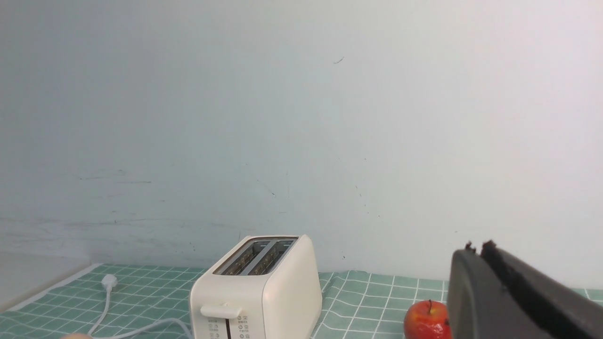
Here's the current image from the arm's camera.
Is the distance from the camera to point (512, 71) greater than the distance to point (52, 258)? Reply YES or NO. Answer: NO.
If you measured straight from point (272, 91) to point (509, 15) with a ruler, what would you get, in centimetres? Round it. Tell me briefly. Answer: ~46 centimetres
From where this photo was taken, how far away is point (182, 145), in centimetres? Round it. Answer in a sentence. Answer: Point (182, 145) sits about 100 centimetres away.
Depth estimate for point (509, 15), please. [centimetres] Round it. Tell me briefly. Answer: Maybe 72 centimetres.
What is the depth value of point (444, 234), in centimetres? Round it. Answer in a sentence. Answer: I'd say 85 centimetres.
